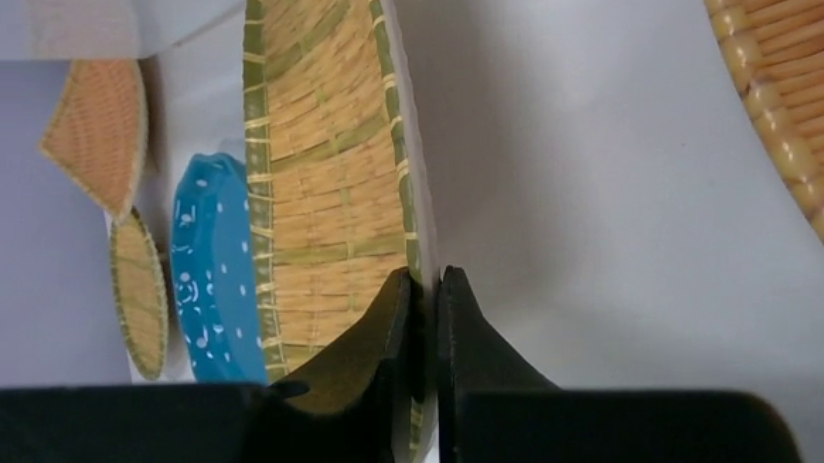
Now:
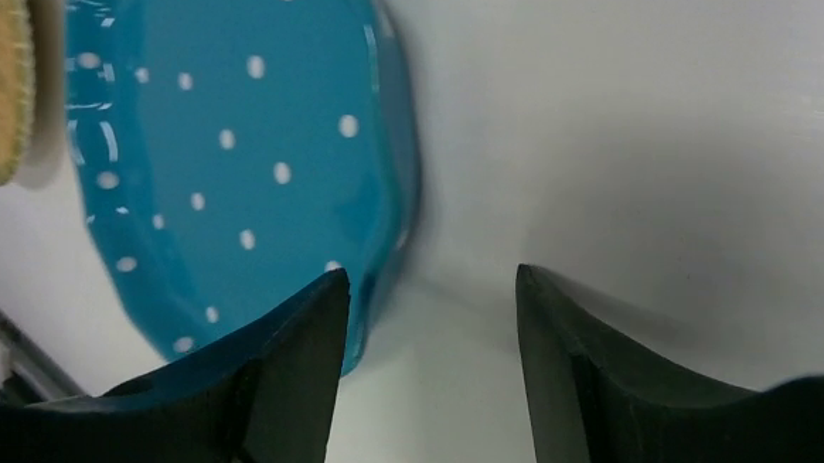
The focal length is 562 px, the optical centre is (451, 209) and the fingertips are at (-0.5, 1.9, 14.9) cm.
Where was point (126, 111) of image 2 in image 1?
[205, 298]
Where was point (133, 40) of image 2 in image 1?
[203, 258]
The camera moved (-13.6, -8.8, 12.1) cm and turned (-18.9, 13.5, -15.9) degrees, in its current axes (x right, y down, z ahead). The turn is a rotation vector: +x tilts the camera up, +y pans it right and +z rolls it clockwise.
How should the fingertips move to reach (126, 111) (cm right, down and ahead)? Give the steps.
Same point in image 1: (205, 298)
Lens distortion: small
Corrected for the turn = (205, 298) rotated by (18.9, -13.5, 15.9) degrees = (27, 6)
Shift in y = 6 - 111 = -105 px
Pixels from centre = 6 - 209 = -203 px
Depth = (focal length * move down - pixels from centre * move ahead) / shift = (562 * (-8.8) - (-203) * 12.1) / (-105) = (-4945.6 - (-2456.3)) / (-105) = -2489.3 / (-105) = 23.7 cm
Right of the camera ~ -13.9 cm
Down from the camera ~ -4.2 cm
From the fingertips = (right, down, depth) - fingertips = (-13.9, -4.2, 23.7) - (-0.5, 1.9, 14.9) = (-13.4, -6.1, 8.8) cm
Would the fingertips close on that exact spot? no
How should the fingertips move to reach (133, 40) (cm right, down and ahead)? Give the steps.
Same point in image 1: (203, 258)
Lens distortion: small
Corrected for the turn = (203, 258) rotated by (18.9, -13.5, 15.9) degrees = (28, -43)
Shift in x = 28 - 133 = -105 px
Pixels from centre = 28 - 451 = -423 px
Depth = (focal length * move right - pixels from centre * move ahead) / shift = (562 * (-13.6) - (-423) * 12.1) / (-105) = (-7643.2 - (-5118.3)) / (-105) = -2524.9 / (-105) = 24.0 cm
Right of the camera ~ -13.8 cm
Down from the camera ~ -7.3 cm
From the fingertips = (right, down, depth) - fingertips = (-13.8, -7.3, 24.0) - (-0.5, 1.9, 14.9) = (-13.3, -9.2, 9.1) cm
Would the fingertips close on that exact spot? no
